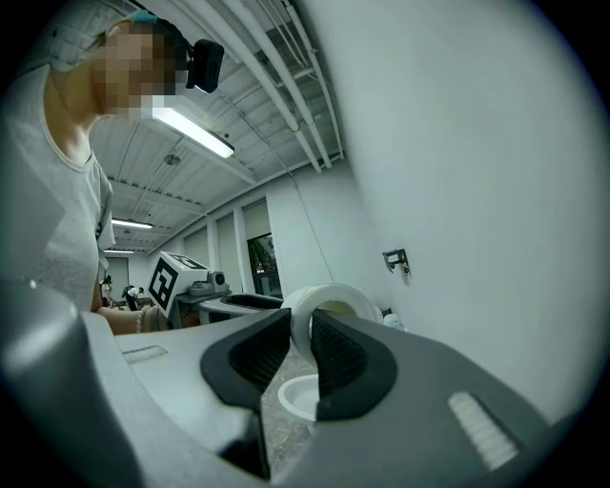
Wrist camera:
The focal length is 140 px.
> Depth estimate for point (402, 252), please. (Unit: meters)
0.70m
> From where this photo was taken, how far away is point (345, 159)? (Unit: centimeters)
199cm
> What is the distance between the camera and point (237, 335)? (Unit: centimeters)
6cm
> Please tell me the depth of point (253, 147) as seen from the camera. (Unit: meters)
1.78m
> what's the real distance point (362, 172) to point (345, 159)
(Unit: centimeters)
92cm
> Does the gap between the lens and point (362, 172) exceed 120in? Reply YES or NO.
NO
